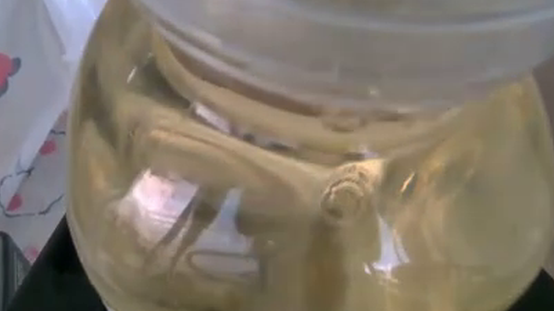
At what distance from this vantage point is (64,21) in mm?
261

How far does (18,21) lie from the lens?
0.826 feet

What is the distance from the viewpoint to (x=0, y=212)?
0.878 feet

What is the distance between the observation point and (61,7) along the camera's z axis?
0.26m

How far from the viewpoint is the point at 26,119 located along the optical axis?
0.28 meters

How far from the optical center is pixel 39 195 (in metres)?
0.29

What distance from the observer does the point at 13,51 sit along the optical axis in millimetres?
258

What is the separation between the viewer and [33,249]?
0.26 metres

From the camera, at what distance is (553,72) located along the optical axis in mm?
432
